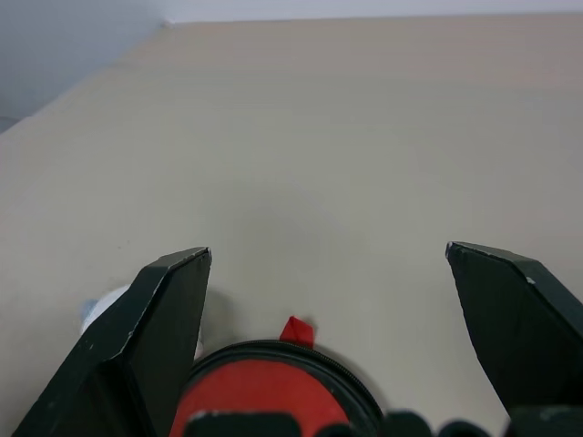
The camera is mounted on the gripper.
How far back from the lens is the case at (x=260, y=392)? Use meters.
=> about 0.243 metres
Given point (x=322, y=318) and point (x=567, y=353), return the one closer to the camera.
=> point (x=567, y=353)
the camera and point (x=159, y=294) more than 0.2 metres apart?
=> nope
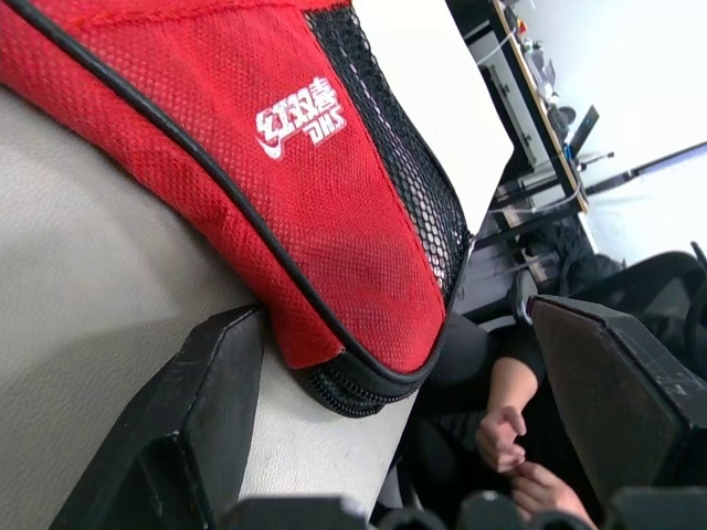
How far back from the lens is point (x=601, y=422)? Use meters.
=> about 0.076 metres
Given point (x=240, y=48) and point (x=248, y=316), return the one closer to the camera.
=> point (x=248, y=316)
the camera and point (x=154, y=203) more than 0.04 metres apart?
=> yep
